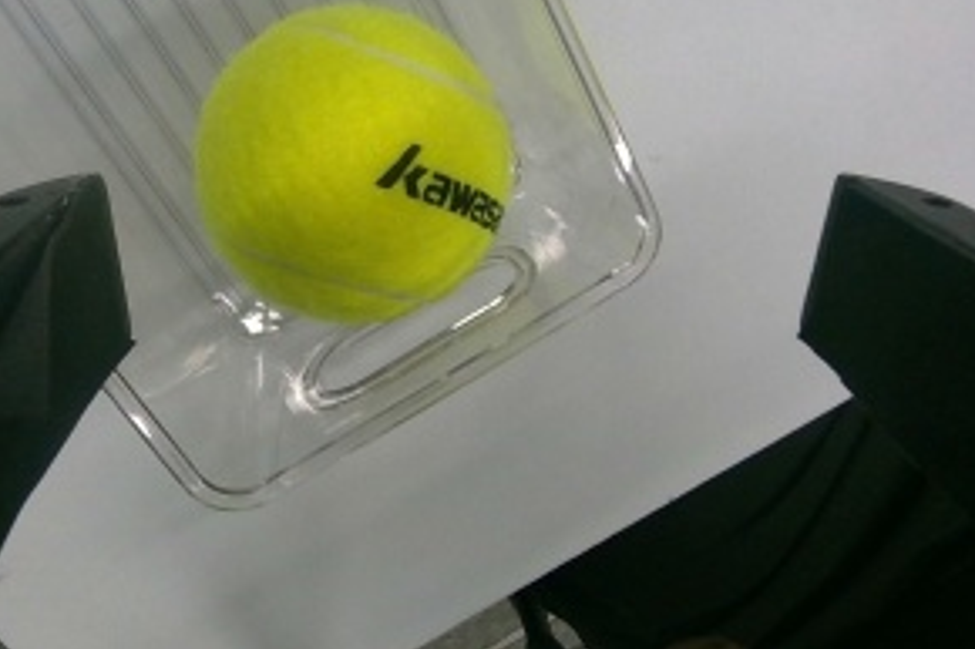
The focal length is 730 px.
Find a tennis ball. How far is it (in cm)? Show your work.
Pixel: (351, 146)
Opposite edges: (239, 52), (463, 276)
Apparent size = √((463 − 239)² + (276 − 52)²) = 317 px
True size ≈ 6.1 cm
Distance = focal length × true size / apparent size = 730 × 6.1 / 317 = 14.0 cm
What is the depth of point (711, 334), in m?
0.231
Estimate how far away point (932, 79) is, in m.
0.222
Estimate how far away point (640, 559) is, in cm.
32.3
